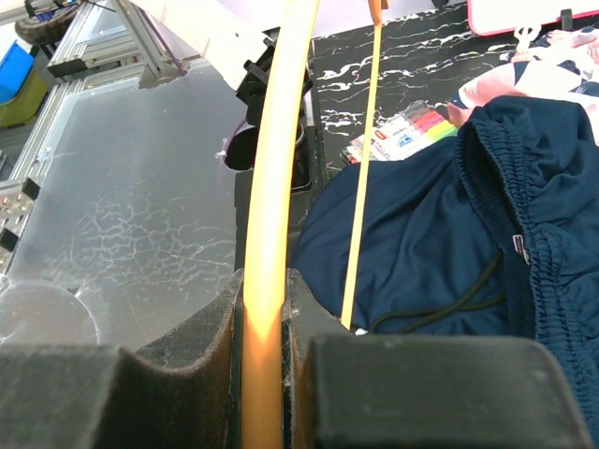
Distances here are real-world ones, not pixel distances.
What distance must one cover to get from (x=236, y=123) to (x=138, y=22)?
28.1 centimetres

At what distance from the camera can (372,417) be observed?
0.098ft

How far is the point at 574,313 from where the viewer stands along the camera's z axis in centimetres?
31.0

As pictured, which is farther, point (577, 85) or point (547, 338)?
point (577, 85)

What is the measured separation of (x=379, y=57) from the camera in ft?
2.253

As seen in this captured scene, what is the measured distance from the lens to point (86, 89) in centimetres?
87.1

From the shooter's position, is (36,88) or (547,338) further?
(36,88)

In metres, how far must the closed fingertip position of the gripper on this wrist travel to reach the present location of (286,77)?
0.069

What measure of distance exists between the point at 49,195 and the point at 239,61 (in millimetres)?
441

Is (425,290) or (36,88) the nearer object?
(425,290)

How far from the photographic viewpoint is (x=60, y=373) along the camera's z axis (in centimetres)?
3.1

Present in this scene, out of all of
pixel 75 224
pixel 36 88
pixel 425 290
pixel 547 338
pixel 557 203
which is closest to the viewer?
pixel 547 338

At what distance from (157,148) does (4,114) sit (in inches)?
87.30

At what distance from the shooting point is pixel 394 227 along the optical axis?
461mm

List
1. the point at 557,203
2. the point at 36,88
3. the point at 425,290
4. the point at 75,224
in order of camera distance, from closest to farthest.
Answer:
1. the point at 557,203
2. the point at 425,290
3. the point at 75,224
4. the point at 36,88

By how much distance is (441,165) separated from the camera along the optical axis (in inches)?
18.21

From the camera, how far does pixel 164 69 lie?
0.818 metres

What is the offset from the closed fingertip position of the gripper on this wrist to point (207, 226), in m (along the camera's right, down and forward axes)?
(-0.117, -0.016, 0.415)

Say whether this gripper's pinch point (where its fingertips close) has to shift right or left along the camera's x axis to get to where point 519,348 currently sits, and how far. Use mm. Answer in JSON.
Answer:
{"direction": "right", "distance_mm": 31}

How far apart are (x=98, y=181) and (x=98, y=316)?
0.870 ft

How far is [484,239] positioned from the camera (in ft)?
1.270

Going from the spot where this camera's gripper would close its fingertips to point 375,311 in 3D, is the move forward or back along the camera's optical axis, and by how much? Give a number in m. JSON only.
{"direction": "forward", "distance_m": 0.267}

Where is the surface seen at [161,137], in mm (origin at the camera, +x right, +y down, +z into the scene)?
(-243, -152, 707)

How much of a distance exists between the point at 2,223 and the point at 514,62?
81.7 centimetres

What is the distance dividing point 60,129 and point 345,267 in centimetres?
68.4

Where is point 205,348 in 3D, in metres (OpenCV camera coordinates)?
(-0.017, 0.022, 0.071)

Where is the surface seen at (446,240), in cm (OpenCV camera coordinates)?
(14.5, 1.6, 40.4)
